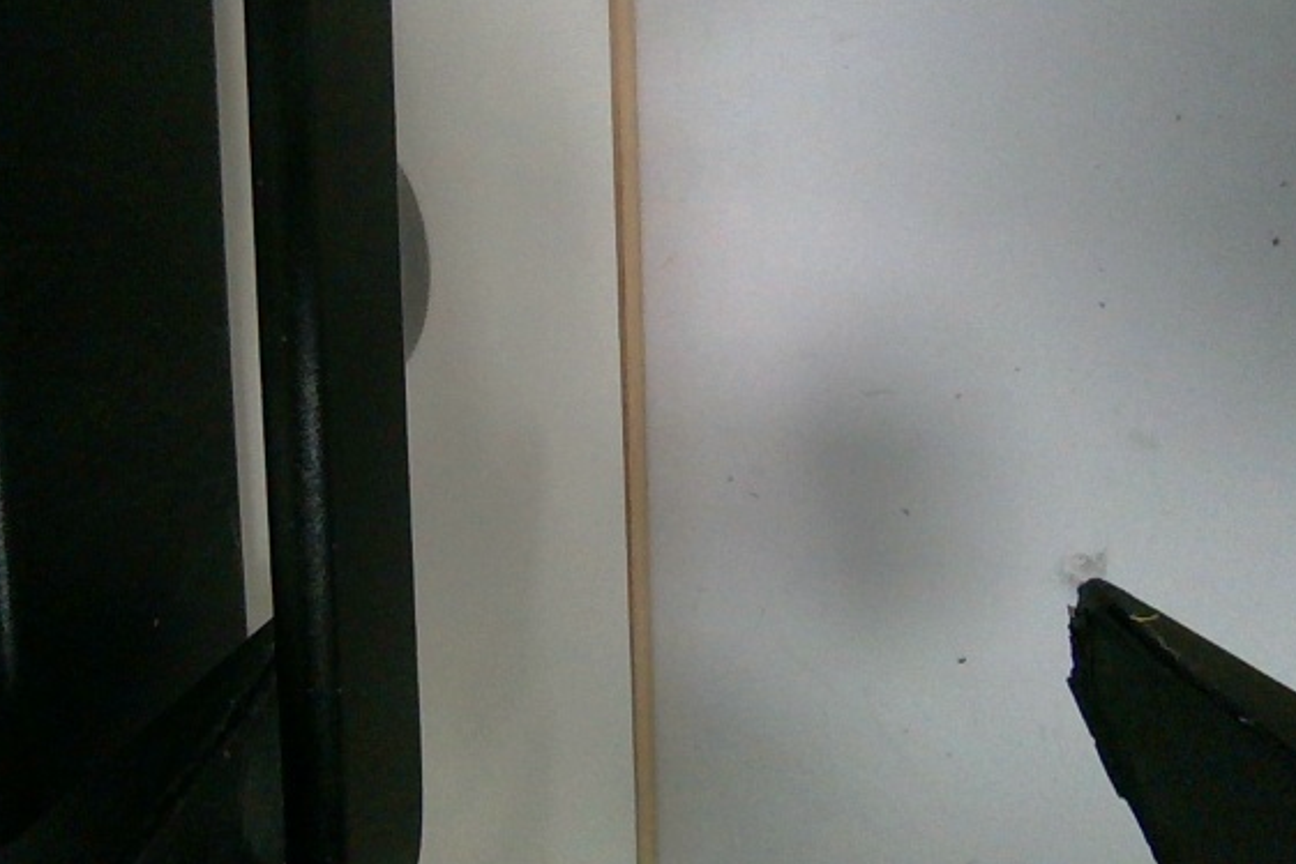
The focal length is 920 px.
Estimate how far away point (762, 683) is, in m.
0.23
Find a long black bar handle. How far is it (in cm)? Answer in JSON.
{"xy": [326, 413], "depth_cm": 8.2}
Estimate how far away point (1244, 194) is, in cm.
18.0
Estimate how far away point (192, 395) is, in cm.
10.4
